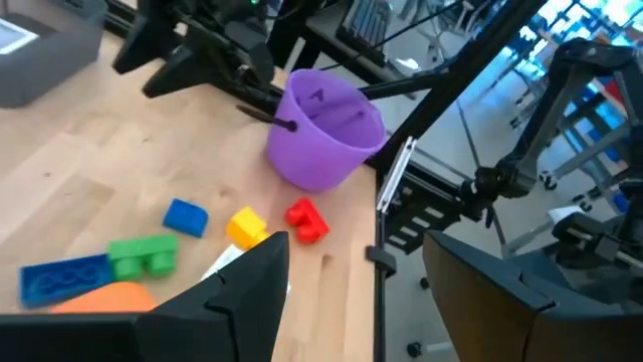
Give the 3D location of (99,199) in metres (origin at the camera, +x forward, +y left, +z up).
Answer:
(0.372, 0.258, -0.018)

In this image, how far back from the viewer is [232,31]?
0.271m

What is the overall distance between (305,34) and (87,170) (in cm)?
63.8

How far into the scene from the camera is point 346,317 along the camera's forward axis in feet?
1.430

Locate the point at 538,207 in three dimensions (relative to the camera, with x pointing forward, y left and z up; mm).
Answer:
(3120, -2068, -225)

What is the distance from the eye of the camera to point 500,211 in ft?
8.918

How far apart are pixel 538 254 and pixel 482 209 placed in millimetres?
875

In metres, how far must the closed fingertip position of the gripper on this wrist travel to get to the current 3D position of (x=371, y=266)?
0.423

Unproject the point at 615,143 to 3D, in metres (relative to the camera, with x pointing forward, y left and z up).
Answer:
(3.297, -2.983, 0.420)

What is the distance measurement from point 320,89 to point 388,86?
116 millimetres

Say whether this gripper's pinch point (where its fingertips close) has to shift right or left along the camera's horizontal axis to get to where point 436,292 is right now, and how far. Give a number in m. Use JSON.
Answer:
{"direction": "right", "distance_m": 0.023}

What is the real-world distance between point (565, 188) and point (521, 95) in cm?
185.8

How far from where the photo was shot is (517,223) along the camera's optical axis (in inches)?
107.83

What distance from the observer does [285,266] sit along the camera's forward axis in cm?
9.9

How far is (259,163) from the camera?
0.532 metres

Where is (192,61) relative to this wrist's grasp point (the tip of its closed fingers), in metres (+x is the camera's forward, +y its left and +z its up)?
(0.178, 0.127, 0.128)

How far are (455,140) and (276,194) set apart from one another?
2.994 metres

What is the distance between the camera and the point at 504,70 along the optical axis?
4.772m

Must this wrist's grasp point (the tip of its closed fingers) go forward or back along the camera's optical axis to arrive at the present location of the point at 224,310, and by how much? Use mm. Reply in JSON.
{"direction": "back", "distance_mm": 51}

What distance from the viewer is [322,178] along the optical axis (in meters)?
0.503

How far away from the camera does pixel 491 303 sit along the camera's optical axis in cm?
6.9

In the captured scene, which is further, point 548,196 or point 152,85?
point 548,196

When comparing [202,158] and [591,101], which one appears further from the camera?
[591,101]

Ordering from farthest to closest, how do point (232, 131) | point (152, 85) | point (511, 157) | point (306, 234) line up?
point (511, 157)
point (232, 131)
point (306, 234)
point (152, 85)

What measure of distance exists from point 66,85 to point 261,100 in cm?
28.9

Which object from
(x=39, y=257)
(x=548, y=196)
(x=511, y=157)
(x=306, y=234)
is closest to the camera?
(x=39, y=257)

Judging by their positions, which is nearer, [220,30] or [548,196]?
[220,30]
